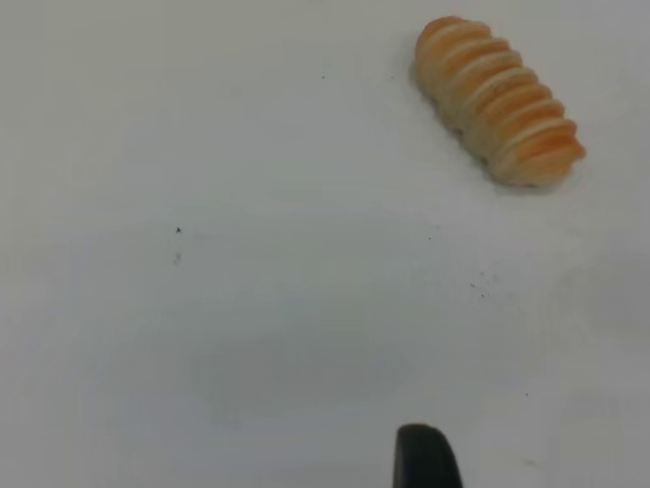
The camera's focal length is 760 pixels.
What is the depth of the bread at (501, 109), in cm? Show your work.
True span ≈ 14.6 cm
Edges: (426, 26), (562, 178)
Span in pixels = √((562 − 426)² + (178 − 26)²) = 204 px
Depth = focal length × true span ÷ span in pixels = 760 × 14.6 ÷ 204 = 54.4 cm
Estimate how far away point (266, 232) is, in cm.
50.2
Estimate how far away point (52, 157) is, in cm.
53.2
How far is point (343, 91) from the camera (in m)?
0.553
